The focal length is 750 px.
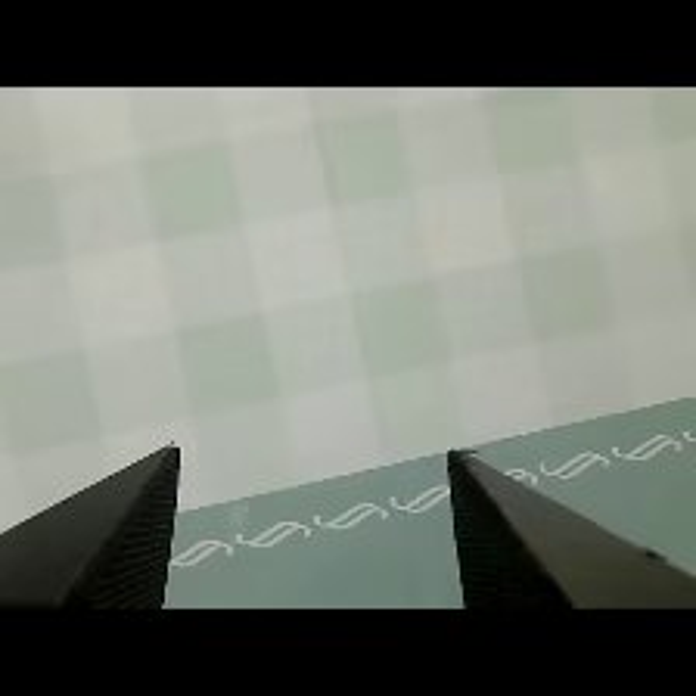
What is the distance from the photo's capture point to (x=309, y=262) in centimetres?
32.8

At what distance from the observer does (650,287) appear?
0.34m

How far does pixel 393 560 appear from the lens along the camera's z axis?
1.061ft

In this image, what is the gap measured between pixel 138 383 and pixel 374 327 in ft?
0.34

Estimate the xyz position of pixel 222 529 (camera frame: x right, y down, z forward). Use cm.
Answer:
(-4.4, 7.3, 31.9)

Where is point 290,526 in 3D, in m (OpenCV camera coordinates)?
(-0.015, 0.072, 0.321)

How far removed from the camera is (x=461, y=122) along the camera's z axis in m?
0.34

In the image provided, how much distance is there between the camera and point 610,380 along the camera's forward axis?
33.4 cm

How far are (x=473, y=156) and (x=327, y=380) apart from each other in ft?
0.39

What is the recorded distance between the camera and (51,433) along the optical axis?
1.040ft

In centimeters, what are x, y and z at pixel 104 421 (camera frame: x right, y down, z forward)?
(-9.4, 2.6, 31.9)

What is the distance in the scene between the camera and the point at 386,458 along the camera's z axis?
1.071 ft

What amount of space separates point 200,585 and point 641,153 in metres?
0.28

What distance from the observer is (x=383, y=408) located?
12.88 inches

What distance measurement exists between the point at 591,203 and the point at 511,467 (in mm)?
125

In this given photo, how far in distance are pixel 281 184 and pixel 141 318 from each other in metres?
0.08

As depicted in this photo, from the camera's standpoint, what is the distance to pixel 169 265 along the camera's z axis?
32.4cm
